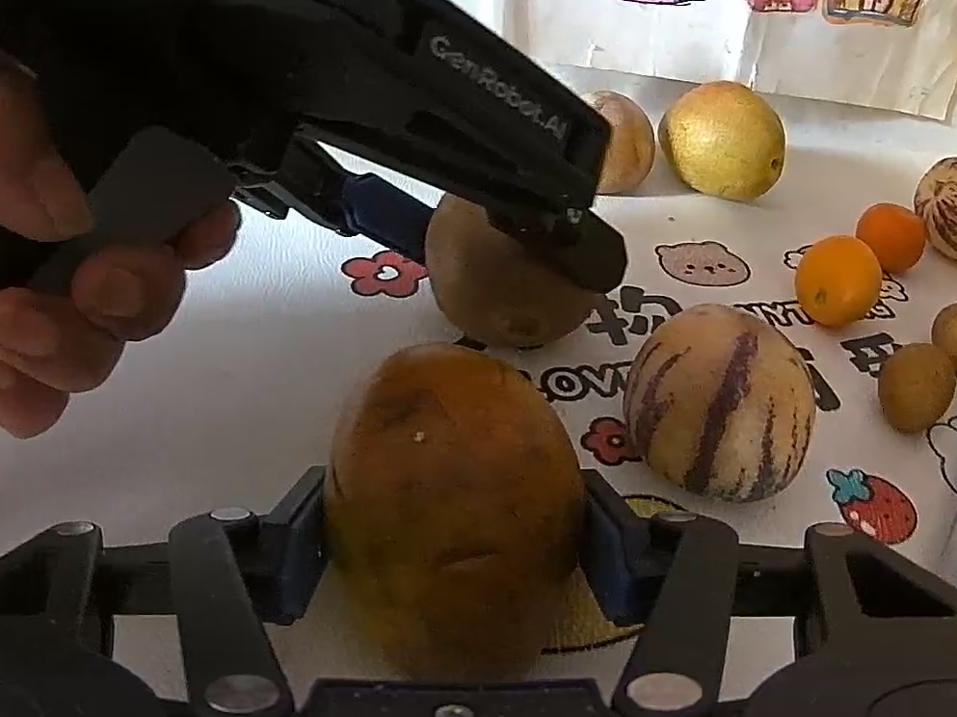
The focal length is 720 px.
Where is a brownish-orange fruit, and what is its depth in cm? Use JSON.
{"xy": [454, 498], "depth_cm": 10.6}
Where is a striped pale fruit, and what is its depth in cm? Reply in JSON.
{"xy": [716, 398], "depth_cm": 16.0}
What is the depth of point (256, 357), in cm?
21.9
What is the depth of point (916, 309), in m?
0.256
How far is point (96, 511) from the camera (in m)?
0.166
